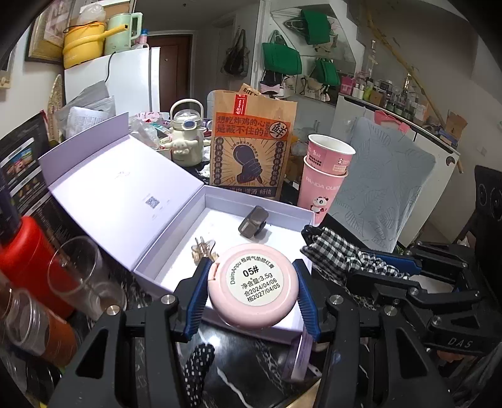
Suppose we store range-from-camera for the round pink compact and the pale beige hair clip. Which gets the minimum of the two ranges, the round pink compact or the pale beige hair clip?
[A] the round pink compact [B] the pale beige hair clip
[A] the round pink compact
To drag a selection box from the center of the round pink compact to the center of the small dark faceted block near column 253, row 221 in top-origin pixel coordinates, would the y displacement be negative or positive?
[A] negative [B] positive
[A] negative
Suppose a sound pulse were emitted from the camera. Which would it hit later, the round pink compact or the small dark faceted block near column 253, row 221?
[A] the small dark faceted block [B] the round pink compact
[A] the small dark faceted block
